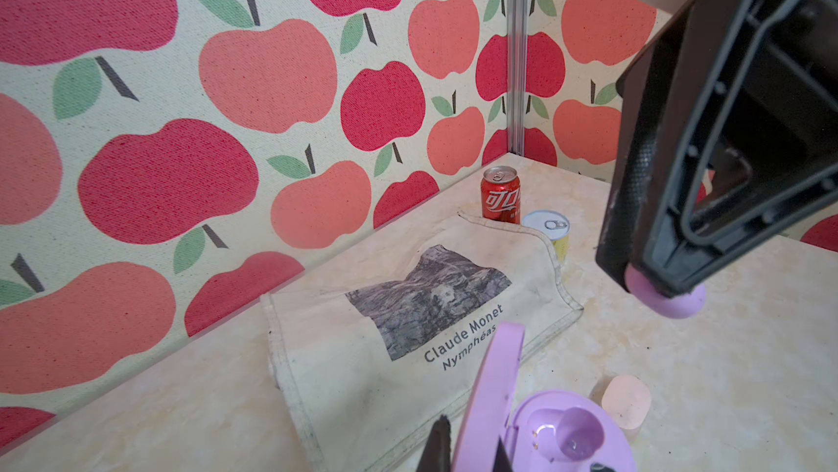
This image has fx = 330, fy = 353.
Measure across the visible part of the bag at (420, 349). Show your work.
True span ≈ 35.3 cm
Opposite edges: (288, 409), (563, 286)
Span in pixels = √((563 − 288)² + (409 − 286)²) = 301 px
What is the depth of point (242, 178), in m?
0.493
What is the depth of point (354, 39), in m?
0.545
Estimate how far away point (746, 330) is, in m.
0.412
